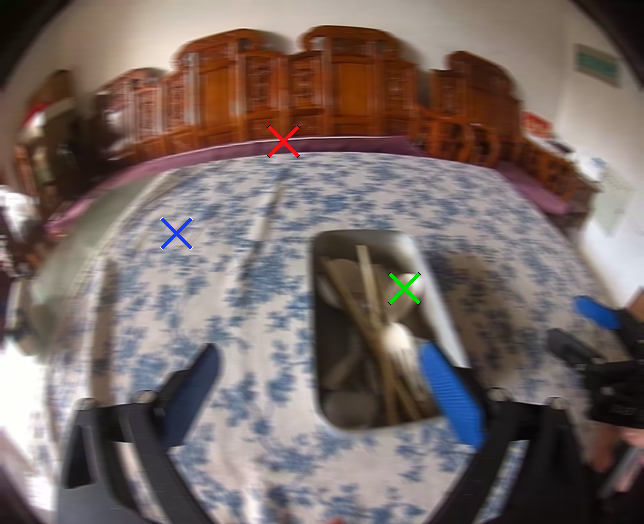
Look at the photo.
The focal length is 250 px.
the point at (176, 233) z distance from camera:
370 millimeters.
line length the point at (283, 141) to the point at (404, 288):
1049 millimeters.
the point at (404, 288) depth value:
262 millimeters.
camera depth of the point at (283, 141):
1044 millimeters.
